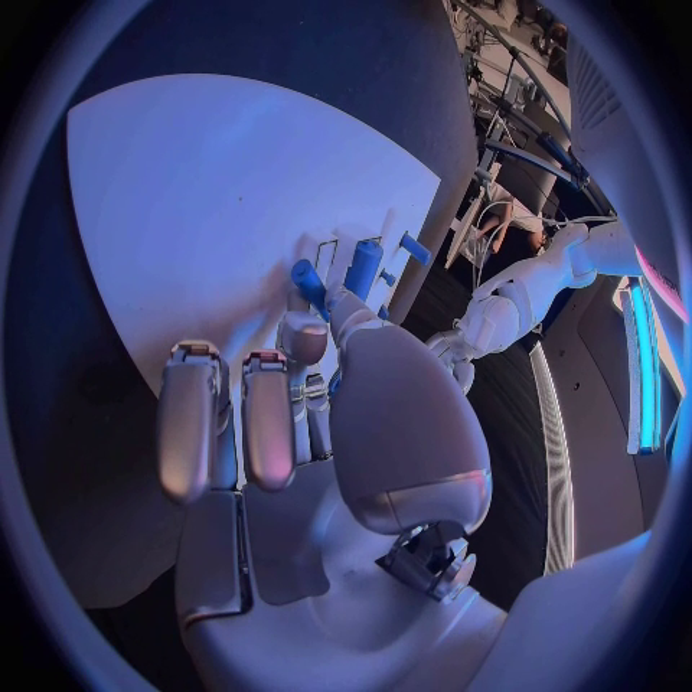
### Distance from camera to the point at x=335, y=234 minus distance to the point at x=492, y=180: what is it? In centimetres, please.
Depth difference is -68.4 cm.

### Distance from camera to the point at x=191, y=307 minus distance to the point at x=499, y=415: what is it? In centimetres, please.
Depth difference is -118.9 cm.

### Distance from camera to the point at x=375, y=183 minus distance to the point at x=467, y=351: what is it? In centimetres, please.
Depth difference is -18.4 cm.

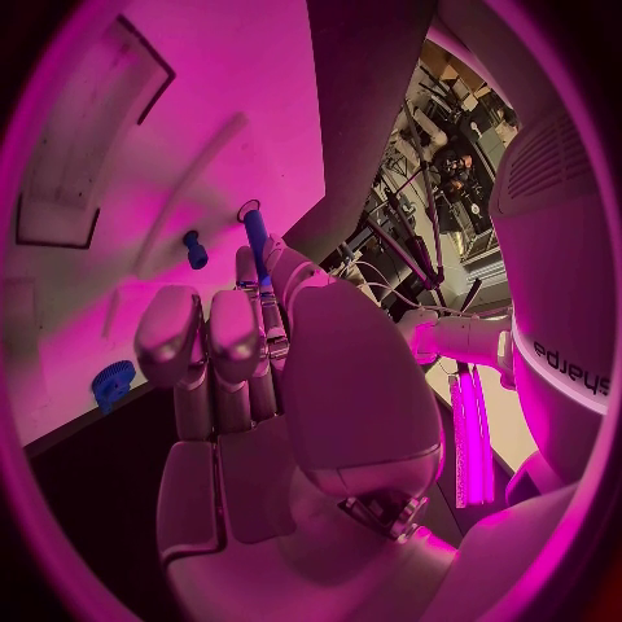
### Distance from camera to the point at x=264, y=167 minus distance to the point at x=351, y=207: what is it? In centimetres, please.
Depth difference is -24.3 cm.

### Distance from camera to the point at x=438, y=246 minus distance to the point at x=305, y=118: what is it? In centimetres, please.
Depth difference is 43.2 cm.

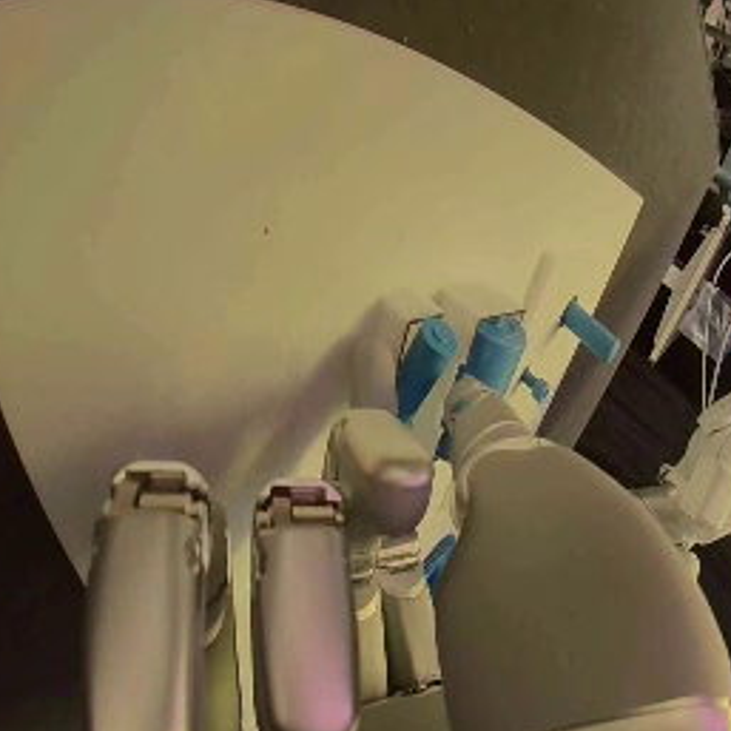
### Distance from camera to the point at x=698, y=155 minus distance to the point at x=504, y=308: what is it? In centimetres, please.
Depth difference is 17.3 cm.

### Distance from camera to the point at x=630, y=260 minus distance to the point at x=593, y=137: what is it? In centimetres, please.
Depth difference is 15.0 cm.

